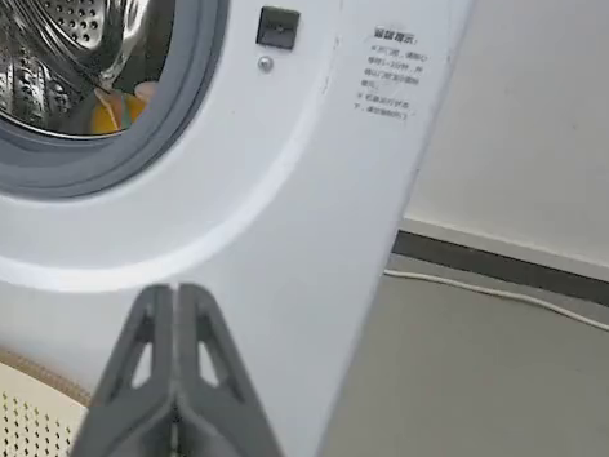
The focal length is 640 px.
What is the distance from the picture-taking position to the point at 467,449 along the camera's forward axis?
77.6 centimetres

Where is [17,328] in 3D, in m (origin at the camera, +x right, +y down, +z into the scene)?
(-0.263, 0.092, 0.543)

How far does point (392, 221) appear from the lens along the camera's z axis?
16.14 inches

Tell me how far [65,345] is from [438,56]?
387mm

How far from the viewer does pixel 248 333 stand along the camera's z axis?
47.9cm

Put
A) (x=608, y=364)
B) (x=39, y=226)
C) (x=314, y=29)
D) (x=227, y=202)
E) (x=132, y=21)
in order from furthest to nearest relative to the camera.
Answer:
(x=608, y=364)
(x=132, y=21)
(x=39, y=226)
(x=227, y=202)
(x=314, y=29)

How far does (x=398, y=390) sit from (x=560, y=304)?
33.4cm

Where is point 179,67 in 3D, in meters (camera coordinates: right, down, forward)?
(-0.079, -0.102, 0.400)

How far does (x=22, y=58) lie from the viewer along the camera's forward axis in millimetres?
774

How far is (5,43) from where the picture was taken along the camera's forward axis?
29.79 inches

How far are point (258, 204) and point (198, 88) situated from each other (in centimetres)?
8.6

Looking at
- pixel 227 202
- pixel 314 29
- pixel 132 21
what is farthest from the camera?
pixel 132 21

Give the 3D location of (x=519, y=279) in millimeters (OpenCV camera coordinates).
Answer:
(316, 79, 1045)

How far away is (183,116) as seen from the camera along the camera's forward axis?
0.421 meters

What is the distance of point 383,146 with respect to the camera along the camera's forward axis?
1.263 ft

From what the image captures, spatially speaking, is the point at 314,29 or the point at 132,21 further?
the point at 132,21

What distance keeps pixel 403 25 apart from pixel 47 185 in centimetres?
28.5

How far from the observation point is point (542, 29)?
86.6 centimetres

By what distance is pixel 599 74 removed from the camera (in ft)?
2.886

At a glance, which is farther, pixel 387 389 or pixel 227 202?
pixel 387 389

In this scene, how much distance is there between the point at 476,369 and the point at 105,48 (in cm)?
64.9

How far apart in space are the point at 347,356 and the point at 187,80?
0.227 metres
